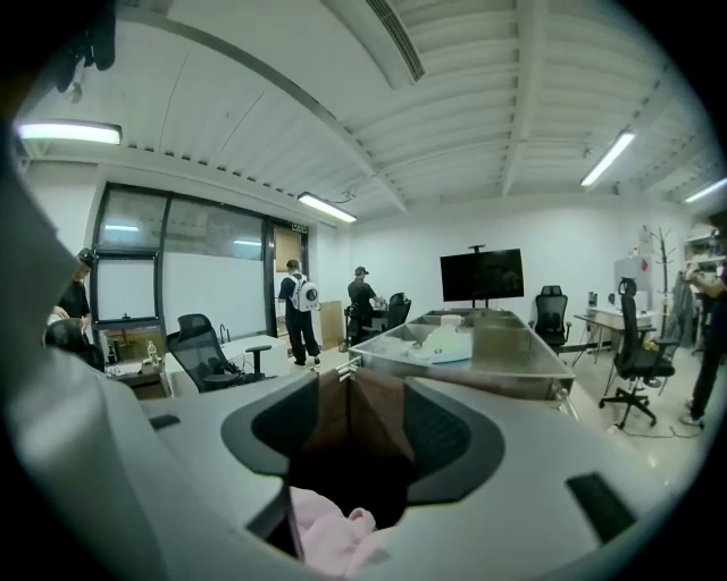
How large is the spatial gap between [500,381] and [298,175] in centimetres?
289.3

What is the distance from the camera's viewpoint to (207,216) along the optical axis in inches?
77.50

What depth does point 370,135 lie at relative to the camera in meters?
1.533

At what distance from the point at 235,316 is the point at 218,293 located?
456mm

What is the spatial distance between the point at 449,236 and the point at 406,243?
82.1 centimetres

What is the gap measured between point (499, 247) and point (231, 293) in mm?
4488

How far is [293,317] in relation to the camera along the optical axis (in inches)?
98.58

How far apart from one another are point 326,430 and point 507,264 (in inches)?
112.66

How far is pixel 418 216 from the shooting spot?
3079mm

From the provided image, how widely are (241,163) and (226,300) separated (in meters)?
2.002

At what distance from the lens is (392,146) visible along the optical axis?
1.713 metres

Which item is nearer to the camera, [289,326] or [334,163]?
[334,163]

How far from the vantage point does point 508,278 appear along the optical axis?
202.2 cm

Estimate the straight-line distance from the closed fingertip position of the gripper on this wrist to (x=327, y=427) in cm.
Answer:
33.0

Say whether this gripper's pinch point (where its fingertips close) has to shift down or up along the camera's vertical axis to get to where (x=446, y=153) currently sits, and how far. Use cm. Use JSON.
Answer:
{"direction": "up", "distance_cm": 174.0}

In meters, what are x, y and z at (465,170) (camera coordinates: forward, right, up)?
(2.039, 1.567, 1.778)

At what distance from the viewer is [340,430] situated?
335 mm

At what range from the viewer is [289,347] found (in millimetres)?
2902

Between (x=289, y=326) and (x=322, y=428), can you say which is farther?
(x=289, y=326)

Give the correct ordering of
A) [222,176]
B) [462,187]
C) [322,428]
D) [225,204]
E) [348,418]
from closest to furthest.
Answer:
[322,428] < [348,418] < [222,176] < [225,204] < [462,187]

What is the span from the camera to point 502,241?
236.5cm

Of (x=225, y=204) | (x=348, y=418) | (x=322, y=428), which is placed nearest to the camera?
(x=322, y=428)

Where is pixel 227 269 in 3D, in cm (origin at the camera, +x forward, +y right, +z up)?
(232.0, -212.2, 30.6)

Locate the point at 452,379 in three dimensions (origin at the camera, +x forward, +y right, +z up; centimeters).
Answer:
(26.6, 16.5, -16.4)

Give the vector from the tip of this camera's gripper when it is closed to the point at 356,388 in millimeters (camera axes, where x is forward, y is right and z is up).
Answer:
(239, -4, -168)

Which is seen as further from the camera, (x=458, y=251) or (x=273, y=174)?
(x=458, y=251)

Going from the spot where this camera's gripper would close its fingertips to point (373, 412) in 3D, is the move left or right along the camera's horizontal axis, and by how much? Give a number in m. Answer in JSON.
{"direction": "right", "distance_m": 0.033}
